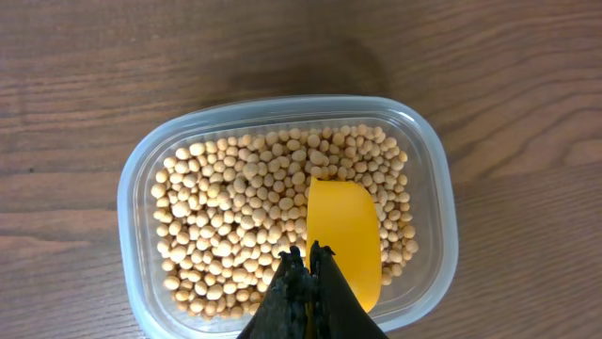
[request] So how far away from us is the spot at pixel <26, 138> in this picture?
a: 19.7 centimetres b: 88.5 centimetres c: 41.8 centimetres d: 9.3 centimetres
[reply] a
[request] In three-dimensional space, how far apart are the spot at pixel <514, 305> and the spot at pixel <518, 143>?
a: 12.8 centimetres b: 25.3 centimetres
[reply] a
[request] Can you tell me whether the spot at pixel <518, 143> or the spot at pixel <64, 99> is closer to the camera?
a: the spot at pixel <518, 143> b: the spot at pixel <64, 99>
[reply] b
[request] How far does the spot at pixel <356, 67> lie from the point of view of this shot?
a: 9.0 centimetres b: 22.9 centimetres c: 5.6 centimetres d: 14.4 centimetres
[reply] b
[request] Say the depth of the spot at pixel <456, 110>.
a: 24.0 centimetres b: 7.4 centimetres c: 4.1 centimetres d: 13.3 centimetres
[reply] a
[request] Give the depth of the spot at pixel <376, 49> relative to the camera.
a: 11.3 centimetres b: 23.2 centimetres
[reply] b
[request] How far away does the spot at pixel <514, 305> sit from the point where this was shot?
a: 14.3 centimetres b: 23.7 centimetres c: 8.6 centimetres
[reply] b
